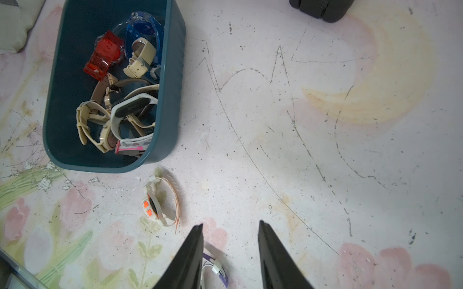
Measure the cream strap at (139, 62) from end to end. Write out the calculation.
Real span ≈ 5.3 cm
Edges: (134, 77), (147, 40)
Span in the image = √((147 - 134)² + (77 - 40)²) = 39 px
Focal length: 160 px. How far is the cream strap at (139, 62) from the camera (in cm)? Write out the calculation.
Distance from the camera = focal length × real span / span in the image = 160 × 5.3 / 39 = 21.7 cm
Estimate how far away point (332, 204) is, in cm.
18.9
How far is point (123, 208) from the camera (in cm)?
24.3
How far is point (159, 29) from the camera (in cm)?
23.4
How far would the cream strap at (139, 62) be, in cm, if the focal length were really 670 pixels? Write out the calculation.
Distance from the camera = focal length × real span / span in the image = 670 × 5.3 / 39 = 91.1 cm
